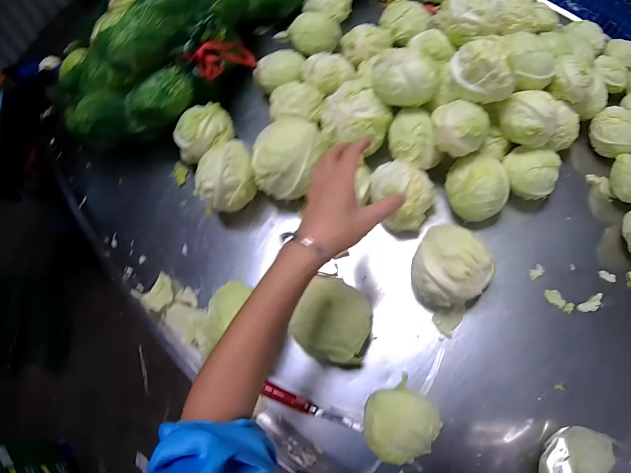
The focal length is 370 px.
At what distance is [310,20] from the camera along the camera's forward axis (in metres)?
0.65

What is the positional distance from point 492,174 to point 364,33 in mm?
379

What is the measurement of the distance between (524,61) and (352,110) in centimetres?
27.9

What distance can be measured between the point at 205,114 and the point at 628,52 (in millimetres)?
884

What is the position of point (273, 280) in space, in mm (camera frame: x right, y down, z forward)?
(-37, 38, 321)

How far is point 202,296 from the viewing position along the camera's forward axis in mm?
595

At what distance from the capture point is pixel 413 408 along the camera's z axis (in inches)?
15.57

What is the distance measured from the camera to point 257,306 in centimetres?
31.2

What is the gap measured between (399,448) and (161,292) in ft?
1.48

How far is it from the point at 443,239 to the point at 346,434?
0.31 meters

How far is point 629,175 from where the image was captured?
435 millimetres

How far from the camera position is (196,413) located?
0.28m

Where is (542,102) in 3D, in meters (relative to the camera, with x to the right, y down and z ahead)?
(0.314, -0.202, 0.429)

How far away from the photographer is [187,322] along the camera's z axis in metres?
0.58

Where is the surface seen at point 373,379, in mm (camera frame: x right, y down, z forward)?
(77, 208, 501)

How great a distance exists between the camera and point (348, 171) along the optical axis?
1.165 ft

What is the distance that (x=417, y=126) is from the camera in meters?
0.50

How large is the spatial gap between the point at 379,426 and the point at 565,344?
31.4cm
